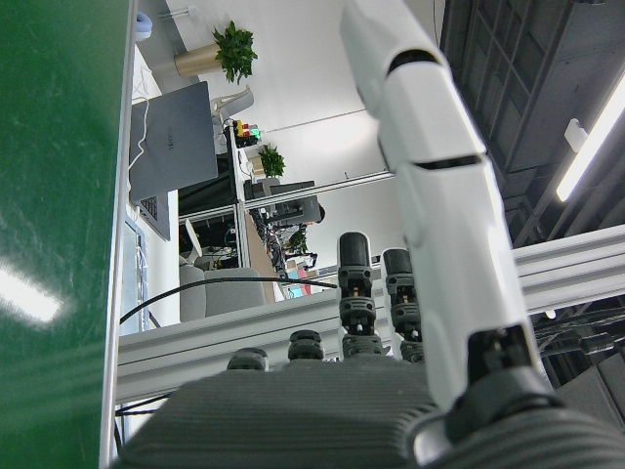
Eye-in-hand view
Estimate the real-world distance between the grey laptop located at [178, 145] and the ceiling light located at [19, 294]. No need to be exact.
~97 cm
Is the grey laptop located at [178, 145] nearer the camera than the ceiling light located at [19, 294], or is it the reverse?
The ceiling light sits closer.
